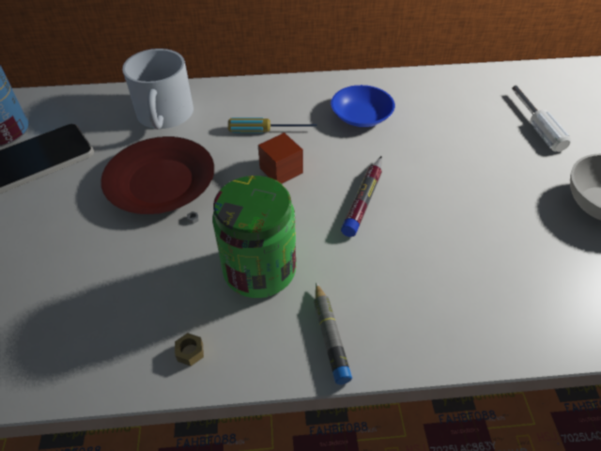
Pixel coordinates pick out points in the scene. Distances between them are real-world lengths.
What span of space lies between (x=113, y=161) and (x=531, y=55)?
1010 millimetres

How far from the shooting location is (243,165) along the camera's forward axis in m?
0.69

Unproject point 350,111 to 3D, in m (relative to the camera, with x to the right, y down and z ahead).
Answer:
(0.073, -0.166, 0.754)

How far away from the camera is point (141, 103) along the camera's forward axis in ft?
2.32

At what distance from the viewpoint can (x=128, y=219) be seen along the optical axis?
2.051ft

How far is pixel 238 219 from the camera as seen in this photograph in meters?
0.48

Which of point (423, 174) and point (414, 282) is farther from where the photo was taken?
point (423, 174)

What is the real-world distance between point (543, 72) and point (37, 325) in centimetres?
79.4

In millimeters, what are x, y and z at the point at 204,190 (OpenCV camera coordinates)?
(-117, -43, 631)

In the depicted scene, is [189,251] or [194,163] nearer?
[189,251]

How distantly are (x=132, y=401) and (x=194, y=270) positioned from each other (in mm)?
153

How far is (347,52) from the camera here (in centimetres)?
117.1

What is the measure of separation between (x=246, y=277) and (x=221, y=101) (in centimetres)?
35.9

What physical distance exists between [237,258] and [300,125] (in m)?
0.29

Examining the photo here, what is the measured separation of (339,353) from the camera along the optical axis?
49.2cm

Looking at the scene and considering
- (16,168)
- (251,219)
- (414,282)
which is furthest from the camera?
(16,168)

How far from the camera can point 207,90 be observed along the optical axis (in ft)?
2.61

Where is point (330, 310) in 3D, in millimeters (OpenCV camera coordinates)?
(30, 86, 524)

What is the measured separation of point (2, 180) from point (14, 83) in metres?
0.62

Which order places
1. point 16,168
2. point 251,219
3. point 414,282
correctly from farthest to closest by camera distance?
1. point 16,168
2. point 414,282
3. point 251,219

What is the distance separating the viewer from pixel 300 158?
653mm

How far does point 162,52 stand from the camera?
73.2cm

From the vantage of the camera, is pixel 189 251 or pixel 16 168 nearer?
pixel 189 251
